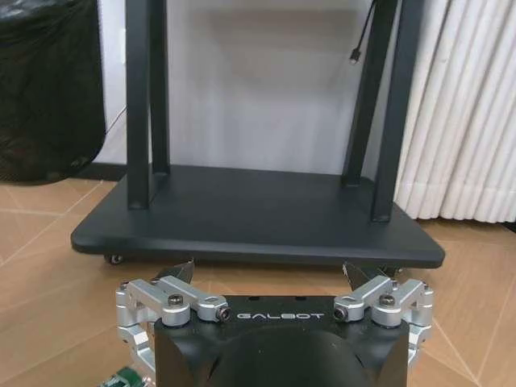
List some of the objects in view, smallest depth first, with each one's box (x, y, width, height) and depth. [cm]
black metal rolling stand: [72, 0, 371, 268], 67.2 cm
black cable: [350, 0, 27, 64], 72.7 cm
white curtain: [396, 0, 120, 223], 82.1 cm

